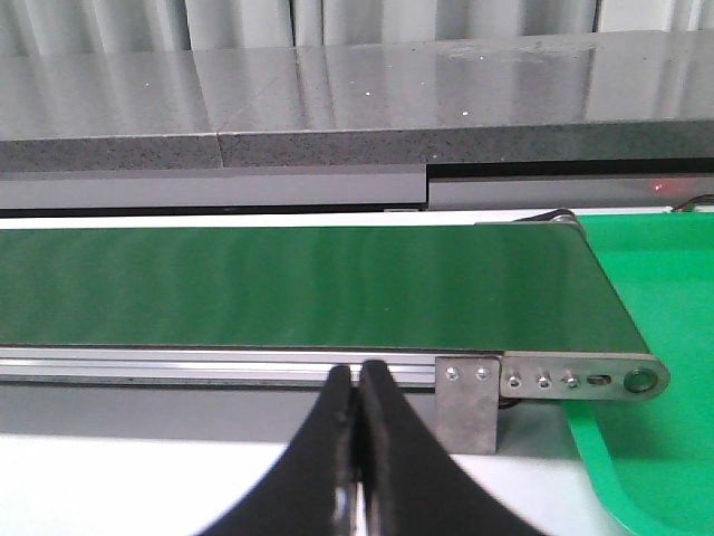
[request] From the wrist camera view, how far is the green tray seen at 648,451 from the fingertips? I need it in cm.
[reply] 25.3
[request] Does the TCP fall short of the metal bracket seen at 466,379 after 20cm along its heading?
[reply] No
[request] How far across, left or right, is the metal bracket seen at 466,379 from the jaws? I need it in cm.
[reply] 5.7 to the right
